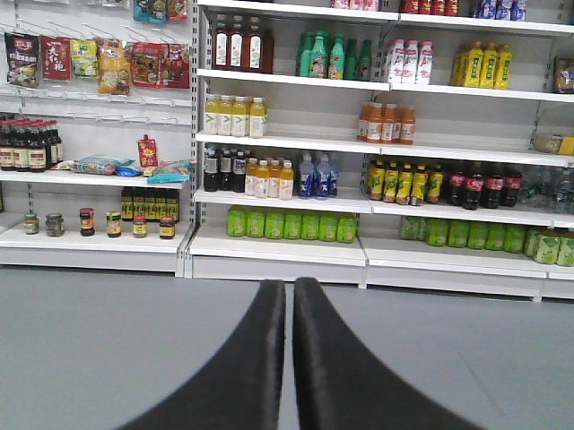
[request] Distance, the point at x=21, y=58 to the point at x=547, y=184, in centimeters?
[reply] Roughly 274.1 centimeters.
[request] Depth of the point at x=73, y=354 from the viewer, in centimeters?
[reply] 159.3 centimeters, roughly.
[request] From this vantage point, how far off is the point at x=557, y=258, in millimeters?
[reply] Approximately 2262 millimeters.
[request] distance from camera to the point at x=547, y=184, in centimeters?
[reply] Looks like 233.1 centimeters.
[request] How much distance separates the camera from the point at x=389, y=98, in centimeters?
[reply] 229.1 centimeters, roughly.
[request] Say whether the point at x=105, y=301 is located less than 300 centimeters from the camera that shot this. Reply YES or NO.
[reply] YES
